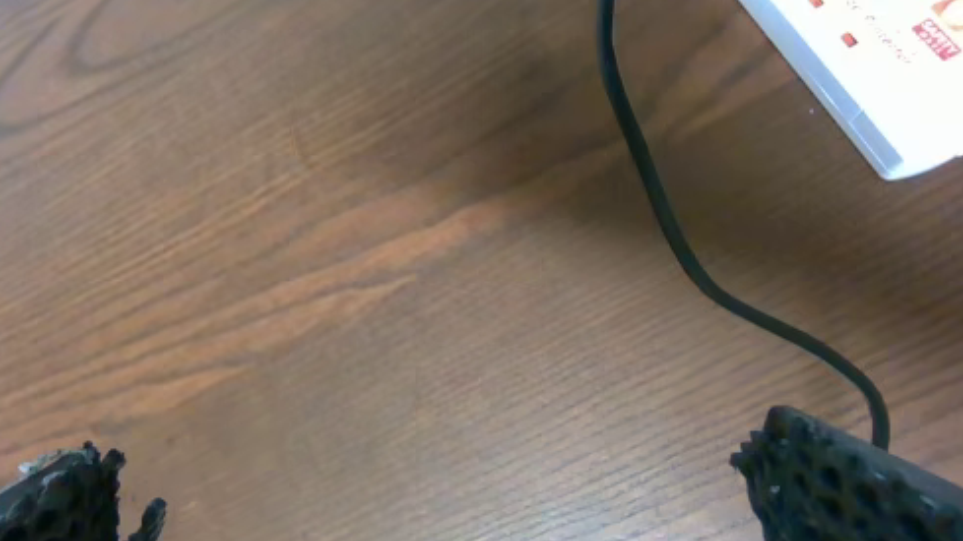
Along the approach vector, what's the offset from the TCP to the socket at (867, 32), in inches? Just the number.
7.9
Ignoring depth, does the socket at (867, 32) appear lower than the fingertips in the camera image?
no
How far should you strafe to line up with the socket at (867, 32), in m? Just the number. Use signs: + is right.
+0.184
